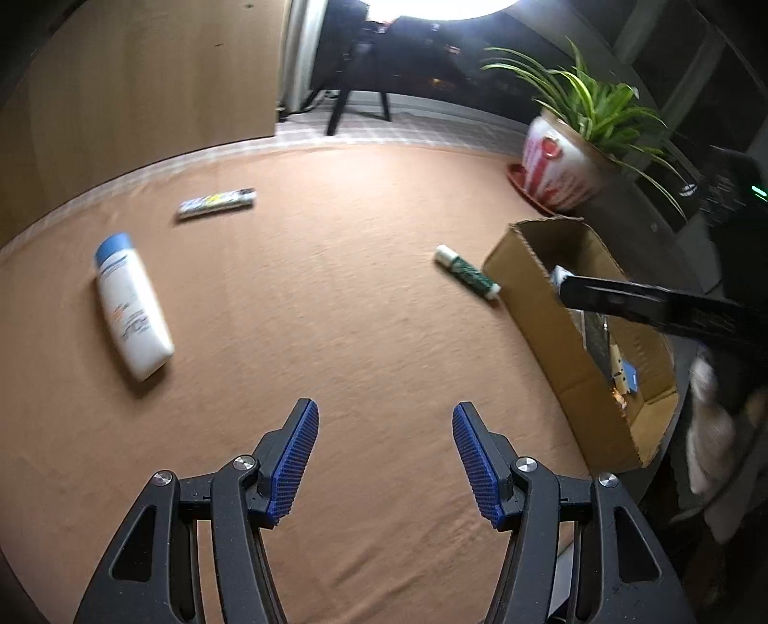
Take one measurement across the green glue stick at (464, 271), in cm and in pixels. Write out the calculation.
Actual size ≈ 7.4 cm
Endpoints: (435, 249), (497, 296)
Size in pixels = √((497 − 435)² + (296 − 249)²) = 78 px
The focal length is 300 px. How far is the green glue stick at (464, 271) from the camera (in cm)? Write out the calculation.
Distance = focal length × actual size / size in pixels = 300 × 7.4 / 78 = 28.5 cm
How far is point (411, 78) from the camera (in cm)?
45.5
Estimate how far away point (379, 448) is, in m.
0.188
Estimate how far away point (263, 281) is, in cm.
22.5
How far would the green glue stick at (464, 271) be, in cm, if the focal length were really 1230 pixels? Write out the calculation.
Distance = focal length × actual size / size in pixels = 1230 × 7.4 / 78 = 116.7 cm
